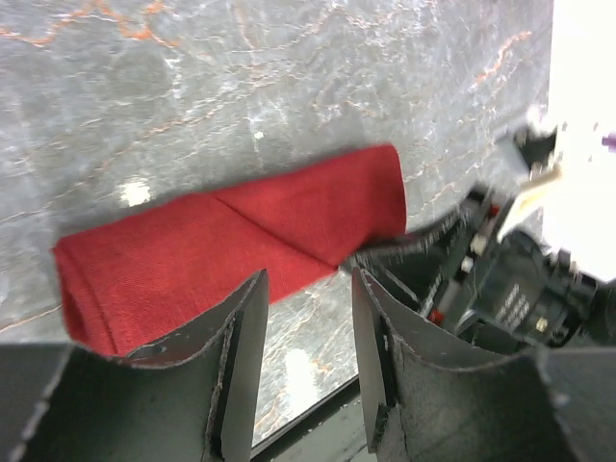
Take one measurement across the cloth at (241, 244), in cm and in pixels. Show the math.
Physical size ~ 26.4 cm
Endpoints: (62, 306), (404, 189)
Size in the image = sqrt((404 - 62)**2 + (306 - 189)**2) = 361 px
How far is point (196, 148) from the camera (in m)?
0.23
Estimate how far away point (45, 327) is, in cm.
19.5
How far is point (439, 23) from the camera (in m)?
0.38
